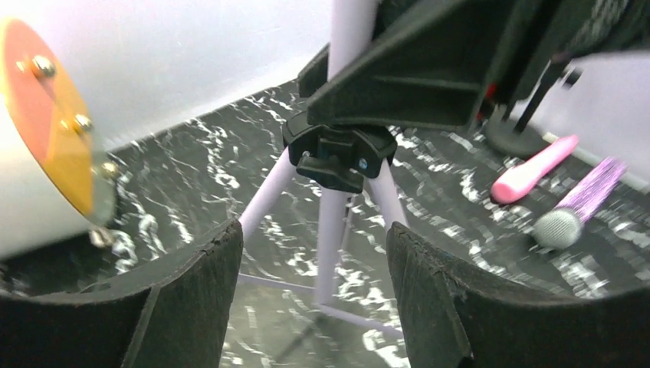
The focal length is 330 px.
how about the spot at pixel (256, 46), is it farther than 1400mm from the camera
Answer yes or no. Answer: No
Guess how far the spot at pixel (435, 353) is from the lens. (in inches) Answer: Approx. 3.4in
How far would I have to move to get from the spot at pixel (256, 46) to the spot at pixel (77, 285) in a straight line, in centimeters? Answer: Approx. 50.1cm
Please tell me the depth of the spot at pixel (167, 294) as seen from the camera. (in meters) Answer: Approx. 0.076m
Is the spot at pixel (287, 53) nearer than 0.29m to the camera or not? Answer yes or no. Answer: No
